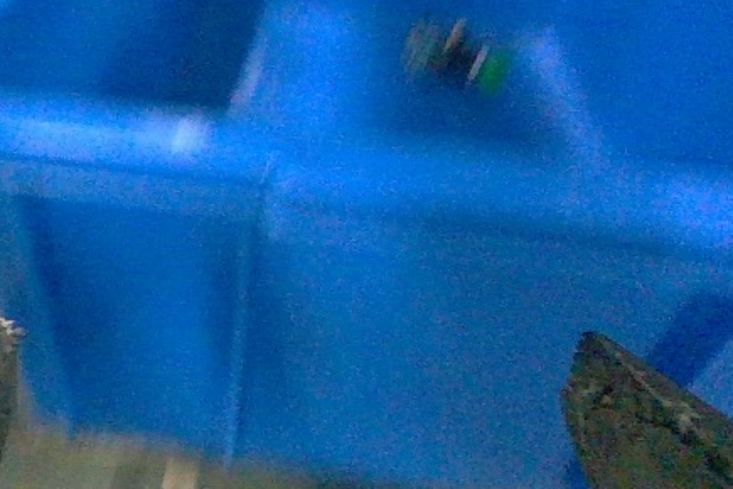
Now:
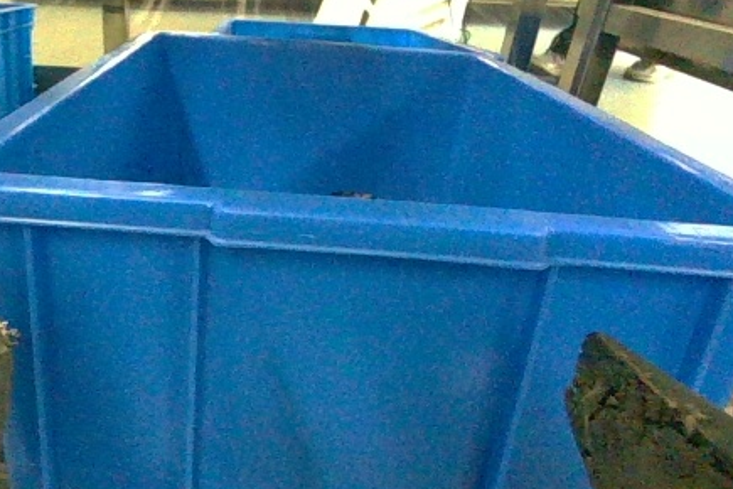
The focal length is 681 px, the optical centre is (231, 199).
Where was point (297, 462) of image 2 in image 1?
[362, 428]
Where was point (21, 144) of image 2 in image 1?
[11, 18]
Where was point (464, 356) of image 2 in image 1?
hidden
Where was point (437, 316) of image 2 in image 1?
[576, 307]
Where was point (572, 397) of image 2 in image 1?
on the gripper
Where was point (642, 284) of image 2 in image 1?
out of view
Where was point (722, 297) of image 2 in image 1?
out of view
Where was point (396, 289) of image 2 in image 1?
[525, 273]
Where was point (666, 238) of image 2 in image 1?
out of view
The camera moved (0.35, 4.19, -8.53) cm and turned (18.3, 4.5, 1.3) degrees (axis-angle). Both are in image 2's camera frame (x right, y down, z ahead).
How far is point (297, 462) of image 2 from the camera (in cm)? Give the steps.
Match in image 1: (362, 428)
Lens distortion: small
Without the rotation = (362, 428) rotated by (-18.3, -4.5, -1.3) degrees = (334, 701)
Parallax in y = 701 - 462 = 239 px
Pixels from centre = 701 - 199 = 502 px
Depth = (focal length * move down - pixels from centre * move ahead) / parallax = (681 * 4.19 - 502 * (-8.53)) / 239 = (2853.39 - (-4282.06)) / 239 = 7135.45 / 239 = 29.9 cm
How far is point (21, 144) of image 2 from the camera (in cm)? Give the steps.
Match in image 1: (11, 18)
Lens distortion: small
Without the rotation = (11, 18) rotated by (-18.3, -4.5, -1.3) degrees = (-44, 243)
Parallax in y = 243 - 144 = 99 px
Pixels from centre = 243 - 199 = 44 px
Depth = (focal length * move down - pixels from centre * move ahead) / parallax = (681 * 4.19 - 44 * (-8.53)) / 99 = (2853.39 - (-375.32)) / 99 = 3228.71 / 99 = 32.6 cm
